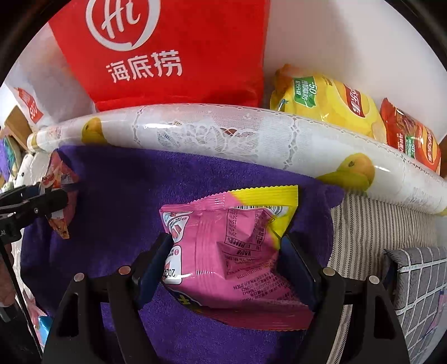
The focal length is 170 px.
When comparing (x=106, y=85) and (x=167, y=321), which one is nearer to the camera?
(x=167, y=321)

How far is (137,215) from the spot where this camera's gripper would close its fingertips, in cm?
8.8

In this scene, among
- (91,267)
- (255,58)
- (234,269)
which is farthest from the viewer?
(91,267)

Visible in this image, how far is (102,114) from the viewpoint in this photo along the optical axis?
12.7 cm

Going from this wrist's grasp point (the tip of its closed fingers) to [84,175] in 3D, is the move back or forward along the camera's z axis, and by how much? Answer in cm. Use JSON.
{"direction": "forward", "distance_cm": 3.3}

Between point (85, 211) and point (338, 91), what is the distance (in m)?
0.324

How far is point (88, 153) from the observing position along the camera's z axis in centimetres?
14.8

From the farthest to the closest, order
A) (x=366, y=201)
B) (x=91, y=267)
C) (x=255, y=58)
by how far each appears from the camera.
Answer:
(x=366, y=201) → (x=91, y=267) → (x=255, y=58)

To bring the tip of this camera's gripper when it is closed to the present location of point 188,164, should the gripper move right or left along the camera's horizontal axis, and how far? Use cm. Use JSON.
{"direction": "left", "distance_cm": 3.2}

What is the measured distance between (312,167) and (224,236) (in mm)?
80

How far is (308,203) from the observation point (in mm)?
115

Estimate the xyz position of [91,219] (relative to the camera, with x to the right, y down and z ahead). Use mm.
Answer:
(-149, 32, 144)

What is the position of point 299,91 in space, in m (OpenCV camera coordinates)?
(0.075, -0.102, 0.146)

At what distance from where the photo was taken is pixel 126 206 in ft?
0.492

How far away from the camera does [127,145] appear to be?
13.5 cm

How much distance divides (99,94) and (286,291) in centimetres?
27.6

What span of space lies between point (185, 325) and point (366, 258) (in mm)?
186

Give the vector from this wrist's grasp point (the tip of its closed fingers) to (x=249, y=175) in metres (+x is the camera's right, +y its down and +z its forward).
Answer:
(0.015, -0.048, 0.001)

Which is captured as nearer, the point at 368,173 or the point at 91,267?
the point at 368,173

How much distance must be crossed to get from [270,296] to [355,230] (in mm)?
129

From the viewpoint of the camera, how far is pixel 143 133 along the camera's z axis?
124mm

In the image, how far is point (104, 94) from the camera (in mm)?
149

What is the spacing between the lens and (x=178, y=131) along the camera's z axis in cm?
12.0

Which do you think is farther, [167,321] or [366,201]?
[366,201]

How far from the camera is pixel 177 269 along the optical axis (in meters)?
0.081

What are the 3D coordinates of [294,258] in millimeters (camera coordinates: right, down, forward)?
(37, 37, 84)

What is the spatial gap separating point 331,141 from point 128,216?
0.186 metres
